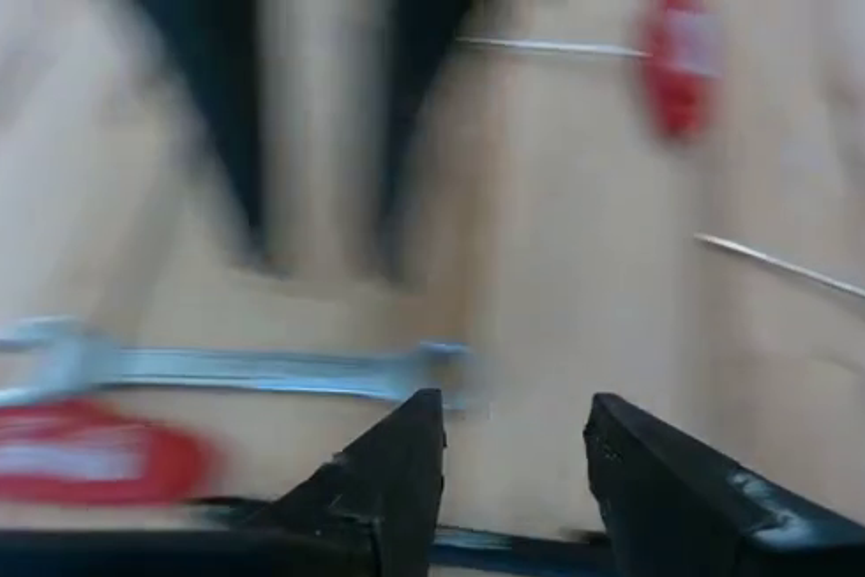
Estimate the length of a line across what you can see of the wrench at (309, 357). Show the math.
True span ≈ 12.8 cm
Edge pixels: (42, 361), (469, 355)
Span in the image = √((469 − 42)² + (361 − 355)²) = 427 px
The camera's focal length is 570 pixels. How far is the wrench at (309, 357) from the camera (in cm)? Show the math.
Depth = focal length × true span / span in the image = 570 × 12.8 / 427 = 17.1 cm
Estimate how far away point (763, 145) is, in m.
0.222
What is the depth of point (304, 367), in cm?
17.3
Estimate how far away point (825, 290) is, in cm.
19.7
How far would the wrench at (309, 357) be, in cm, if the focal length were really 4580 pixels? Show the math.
Depth = focal length × true span / span in the image = 4580 × 12.8 / 427 = 137.3 cm
